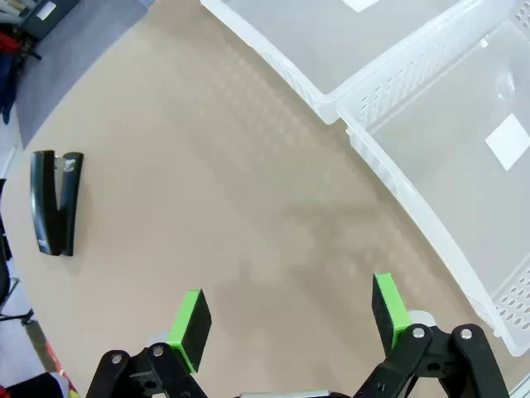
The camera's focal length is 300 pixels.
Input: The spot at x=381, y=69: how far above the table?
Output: 7.3 centimetres
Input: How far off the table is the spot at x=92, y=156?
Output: 0.0 centimetres
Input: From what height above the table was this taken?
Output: 24.5 centimetres
